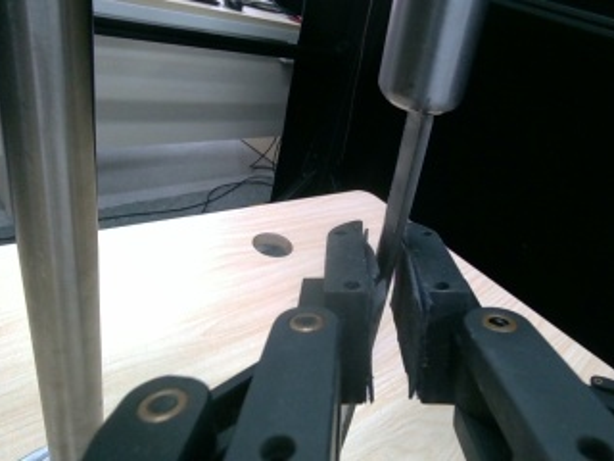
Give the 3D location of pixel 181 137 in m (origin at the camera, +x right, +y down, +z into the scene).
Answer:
(-0.465, -0.348, 1.594)

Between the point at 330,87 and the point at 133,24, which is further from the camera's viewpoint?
the point at 330,87

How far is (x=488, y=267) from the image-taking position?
119.8 cm

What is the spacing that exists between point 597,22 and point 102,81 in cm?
135.2

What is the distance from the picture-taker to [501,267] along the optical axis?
1165mm

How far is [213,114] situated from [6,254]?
130.4cm

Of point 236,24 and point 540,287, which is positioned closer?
point 540,287

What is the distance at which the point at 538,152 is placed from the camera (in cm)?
103.5

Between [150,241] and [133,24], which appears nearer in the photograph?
[150,241]

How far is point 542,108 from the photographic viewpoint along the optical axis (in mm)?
1006

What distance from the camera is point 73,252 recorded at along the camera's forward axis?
116 mm

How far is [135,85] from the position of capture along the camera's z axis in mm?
1386

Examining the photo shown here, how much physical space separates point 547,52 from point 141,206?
58.03 inches

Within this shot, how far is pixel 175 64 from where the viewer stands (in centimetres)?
142.6

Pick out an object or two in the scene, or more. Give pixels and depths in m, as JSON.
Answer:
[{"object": "pole", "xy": [48, 221], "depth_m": 0.109}, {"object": "thick handle", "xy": [430, 48], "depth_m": 0.073}]

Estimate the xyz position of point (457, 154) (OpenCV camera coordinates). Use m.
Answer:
(0.450, -0.226, 1.210)

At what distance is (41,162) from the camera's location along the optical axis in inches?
3.94

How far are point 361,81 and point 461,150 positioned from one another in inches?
16.93
